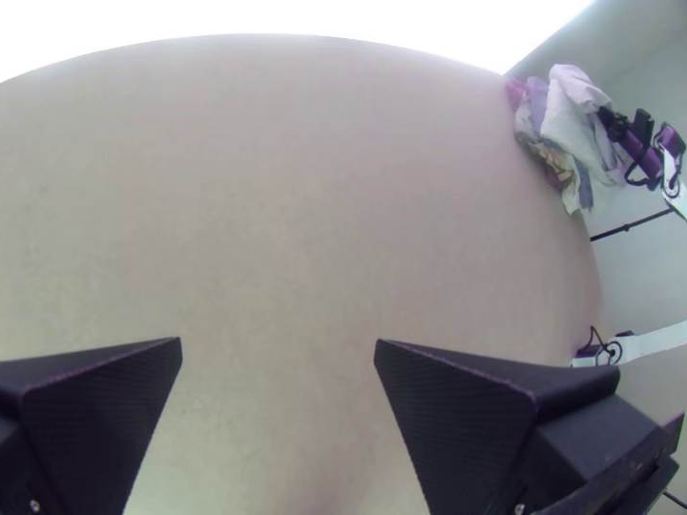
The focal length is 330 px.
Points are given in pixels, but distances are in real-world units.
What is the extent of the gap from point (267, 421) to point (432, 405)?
0.233 meters

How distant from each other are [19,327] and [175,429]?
172 mm

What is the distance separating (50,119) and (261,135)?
24.5 cm

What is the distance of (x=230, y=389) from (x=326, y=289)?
0.132m

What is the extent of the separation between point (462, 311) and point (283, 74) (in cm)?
37.2

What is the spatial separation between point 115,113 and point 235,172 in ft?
0.498

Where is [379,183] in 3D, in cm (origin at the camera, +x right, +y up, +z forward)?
(4.4, 8.7, 38.4)

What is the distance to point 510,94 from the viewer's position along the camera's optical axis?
642 millimetres

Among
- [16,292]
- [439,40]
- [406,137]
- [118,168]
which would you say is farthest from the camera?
[439,40]

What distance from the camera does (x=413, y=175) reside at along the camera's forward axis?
1.360 feet

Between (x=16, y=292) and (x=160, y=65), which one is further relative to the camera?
(x=160, y=65)

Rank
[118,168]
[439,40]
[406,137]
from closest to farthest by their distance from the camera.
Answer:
[118,168], [406,137], [439,40]

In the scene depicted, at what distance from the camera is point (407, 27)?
22.98 inches

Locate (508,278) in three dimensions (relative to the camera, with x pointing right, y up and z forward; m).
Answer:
(0.256, -0.031, 0.461)

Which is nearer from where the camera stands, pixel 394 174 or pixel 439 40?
pixel 394 174

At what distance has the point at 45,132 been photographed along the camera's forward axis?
0.219 metres

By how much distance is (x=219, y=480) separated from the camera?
23.0cm

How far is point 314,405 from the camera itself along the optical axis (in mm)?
288

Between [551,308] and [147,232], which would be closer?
[147,232]

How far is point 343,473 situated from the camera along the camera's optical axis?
284 mm

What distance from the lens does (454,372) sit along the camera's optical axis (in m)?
0.072

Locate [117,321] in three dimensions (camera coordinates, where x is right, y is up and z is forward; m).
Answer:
(-0.187, -0.055, 0.226)

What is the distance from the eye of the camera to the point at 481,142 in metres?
0.522
